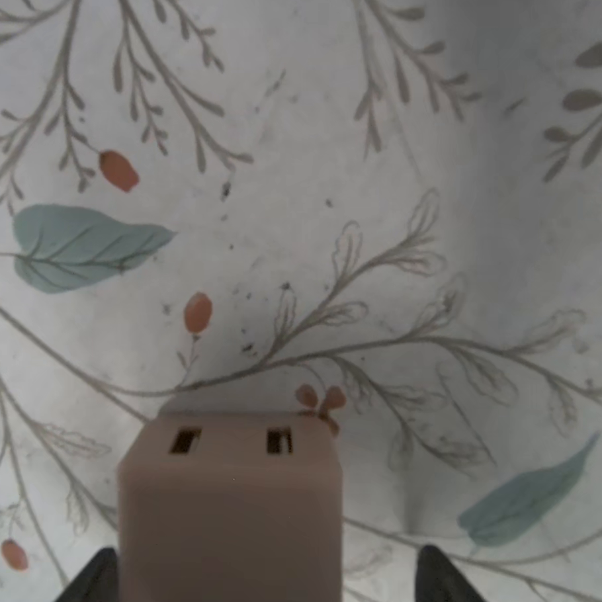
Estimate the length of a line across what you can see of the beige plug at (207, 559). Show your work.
Physical span: about 3.9 cm
Opposite edges: (120, 559), (341, 559)
Apparent span = 341 - 120 = 221 px
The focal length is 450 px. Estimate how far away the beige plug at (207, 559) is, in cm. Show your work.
Depth = focal length * physical span / apparent span = 450 * 3.9 / 221 = 7.9 cm
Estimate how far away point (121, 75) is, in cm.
8.6
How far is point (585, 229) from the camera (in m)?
0.090
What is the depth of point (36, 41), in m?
0.085
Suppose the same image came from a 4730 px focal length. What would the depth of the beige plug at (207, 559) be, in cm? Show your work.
Depth = focal length * physical span / apparent span = 4730 * 3.9 / 221 = 83.5 cm
